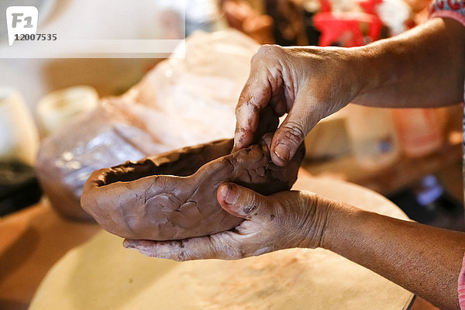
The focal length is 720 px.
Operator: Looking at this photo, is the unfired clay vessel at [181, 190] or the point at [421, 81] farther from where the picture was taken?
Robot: The point at [421, 81] is more distant.
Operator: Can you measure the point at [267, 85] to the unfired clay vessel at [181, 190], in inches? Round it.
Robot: It comes to 5 in.
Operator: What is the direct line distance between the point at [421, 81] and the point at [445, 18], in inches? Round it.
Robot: approx 3 in
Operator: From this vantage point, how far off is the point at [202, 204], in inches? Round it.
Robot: Somewhere near 24 in.
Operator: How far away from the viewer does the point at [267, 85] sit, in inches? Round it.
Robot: Somewhere near 26 in.
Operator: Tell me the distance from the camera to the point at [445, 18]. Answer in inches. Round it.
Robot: Maybe 31 in.
